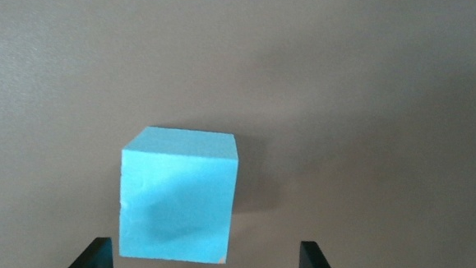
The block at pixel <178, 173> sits 5 centimeters from the gripper's fingertips.
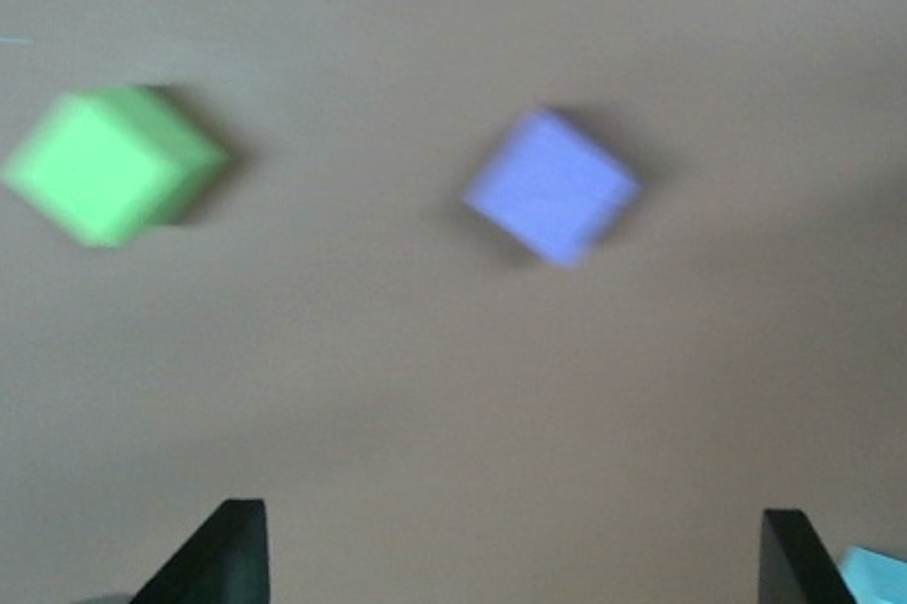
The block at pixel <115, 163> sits 35 centimeters from the gripper's fingertips.
